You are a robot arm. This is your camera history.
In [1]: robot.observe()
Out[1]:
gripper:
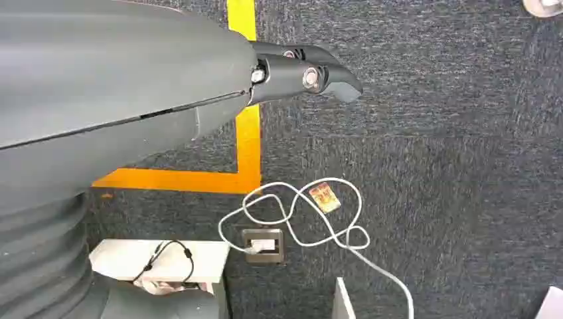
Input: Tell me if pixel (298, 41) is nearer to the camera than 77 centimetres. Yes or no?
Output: yes
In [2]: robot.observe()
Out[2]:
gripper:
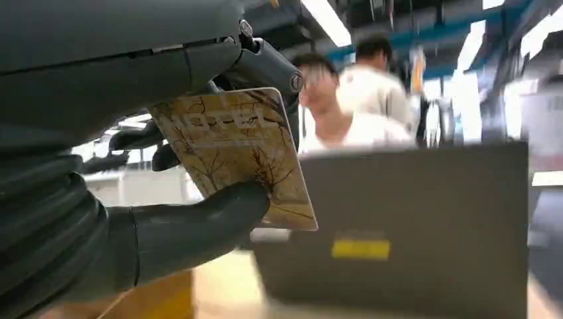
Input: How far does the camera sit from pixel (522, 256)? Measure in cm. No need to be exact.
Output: 27
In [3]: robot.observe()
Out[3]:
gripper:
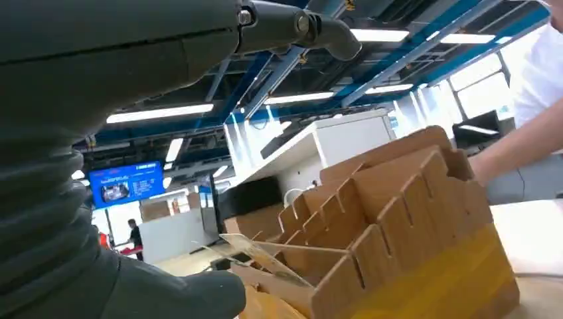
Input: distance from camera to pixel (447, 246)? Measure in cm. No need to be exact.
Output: 18
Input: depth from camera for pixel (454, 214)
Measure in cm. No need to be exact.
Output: 18
